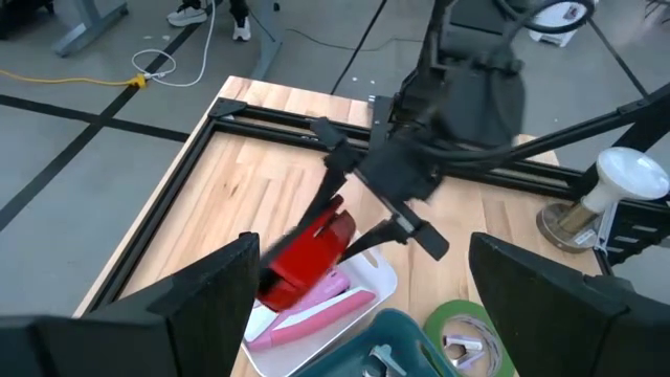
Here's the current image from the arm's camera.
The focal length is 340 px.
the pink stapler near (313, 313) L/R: left
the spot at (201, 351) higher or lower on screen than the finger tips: lower
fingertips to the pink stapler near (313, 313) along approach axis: 252 millimetres
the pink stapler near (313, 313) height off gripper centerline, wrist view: down 234 millimetres
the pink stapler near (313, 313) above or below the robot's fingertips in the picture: below
